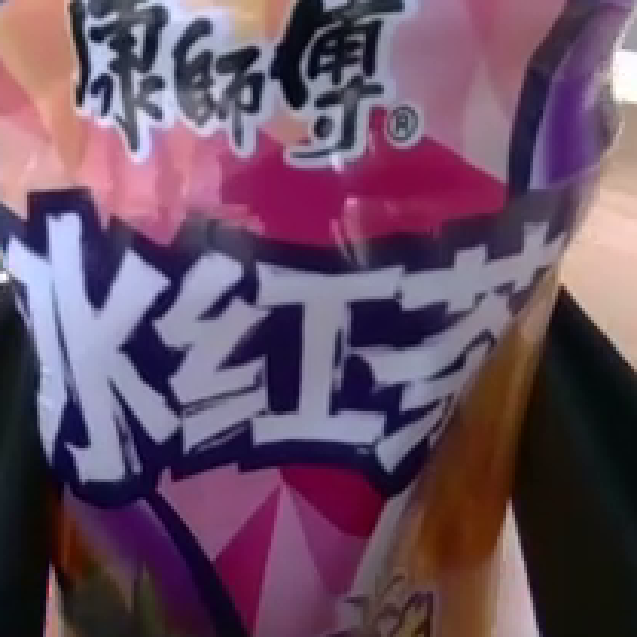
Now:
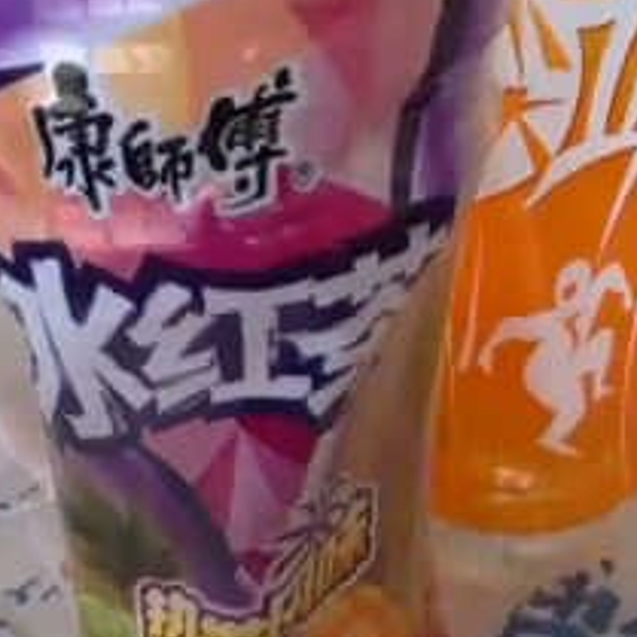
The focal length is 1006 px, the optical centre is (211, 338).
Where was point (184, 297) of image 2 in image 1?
moved
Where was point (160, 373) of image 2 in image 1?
moved
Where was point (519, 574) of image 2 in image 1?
out of view
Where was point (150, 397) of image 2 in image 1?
moved
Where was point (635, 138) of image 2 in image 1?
hidden
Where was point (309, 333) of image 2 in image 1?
moved
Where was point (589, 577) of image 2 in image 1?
out of view
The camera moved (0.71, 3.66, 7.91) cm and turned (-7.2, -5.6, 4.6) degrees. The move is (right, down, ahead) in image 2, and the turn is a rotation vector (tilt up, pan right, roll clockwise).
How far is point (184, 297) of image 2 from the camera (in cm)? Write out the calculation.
Match in image 1: it moved, so can't triangulate
Depth ~ 9.3 cm
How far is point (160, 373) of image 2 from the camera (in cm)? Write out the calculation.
Match in image 1: it moved, so can't triangulate
Depth ~ 9.9 cm
